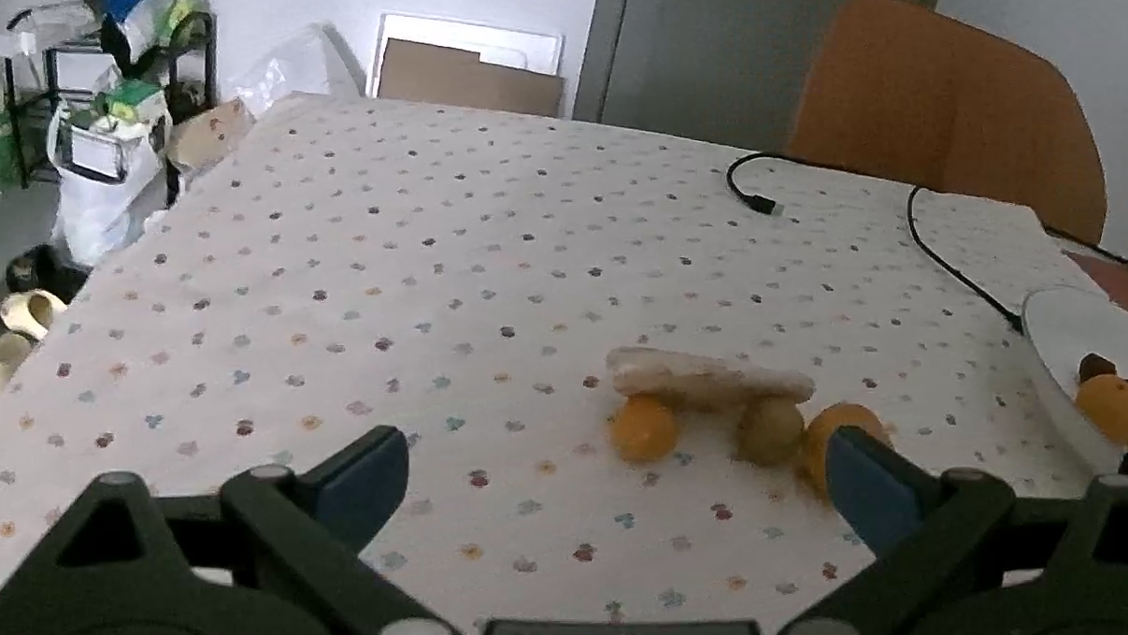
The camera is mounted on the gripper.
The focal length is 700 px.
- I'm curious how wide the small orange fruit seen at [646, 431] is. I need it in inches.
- ~1in
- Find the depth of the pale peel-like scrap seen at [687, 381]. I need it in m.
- ~0.25m
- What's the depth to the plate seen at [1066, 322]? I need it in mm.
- ~383mm
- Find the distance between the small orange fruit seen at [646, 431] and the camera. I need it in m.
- ~0.25m
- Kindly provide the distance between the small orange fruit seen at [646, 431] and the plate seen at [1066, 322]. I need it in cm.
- ~31cm
